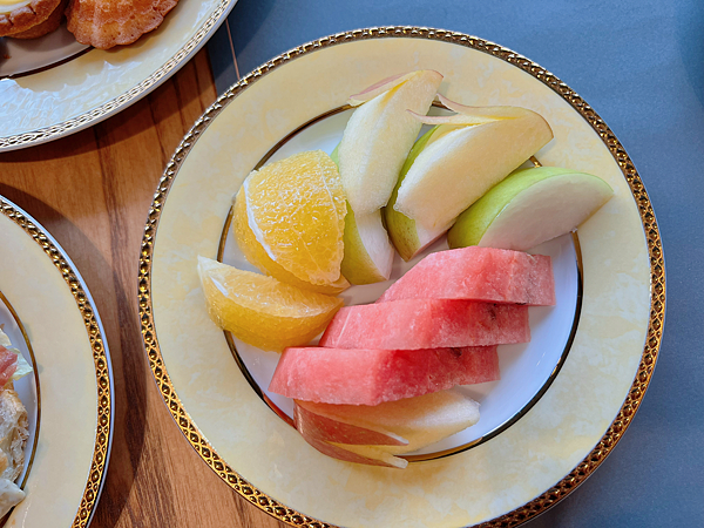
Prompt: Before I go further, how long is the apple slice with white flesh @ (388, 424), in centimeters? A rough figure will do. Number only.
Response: 8

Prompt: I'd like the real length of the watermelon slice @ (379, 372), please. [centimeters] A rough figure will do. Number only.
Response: 9

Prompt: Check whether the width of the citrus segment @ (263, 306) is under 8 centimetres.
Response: yes

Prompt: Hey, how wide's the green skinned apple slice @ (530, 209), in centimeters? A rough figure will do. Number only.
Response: 3

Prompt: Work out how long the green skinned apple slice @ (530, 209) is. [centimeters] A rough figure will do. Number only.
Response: 7

